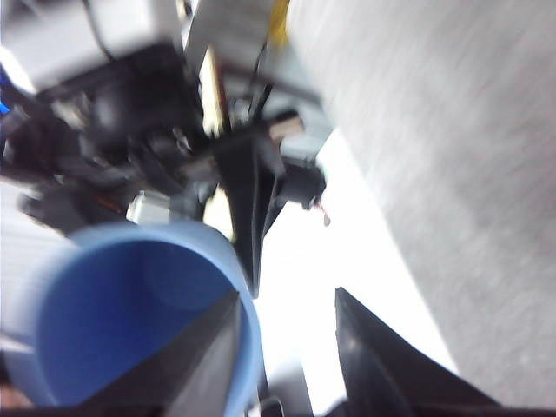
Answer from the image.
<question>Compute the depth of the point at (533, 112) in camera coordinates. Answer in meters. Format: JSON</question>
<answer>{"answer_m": 0.277}</answer>
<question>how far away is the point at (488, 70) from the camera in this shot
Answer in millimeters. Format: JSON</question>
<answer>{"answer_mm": 316}</answer>
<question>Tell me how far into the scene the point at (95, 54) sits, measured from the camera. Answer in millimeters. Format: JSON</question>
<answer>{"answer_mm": 180}</answer>
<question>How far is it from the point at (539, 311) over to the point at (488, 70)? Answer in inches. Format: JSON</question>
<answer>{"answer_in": 7.4}</answer>
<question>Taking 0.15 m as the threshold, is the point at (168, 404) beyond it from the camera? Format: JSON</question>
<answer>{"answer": false}</answer>
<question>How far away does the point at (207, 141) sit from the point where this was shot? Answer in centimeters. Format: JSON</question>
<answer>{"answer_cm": 23.6}</answer>
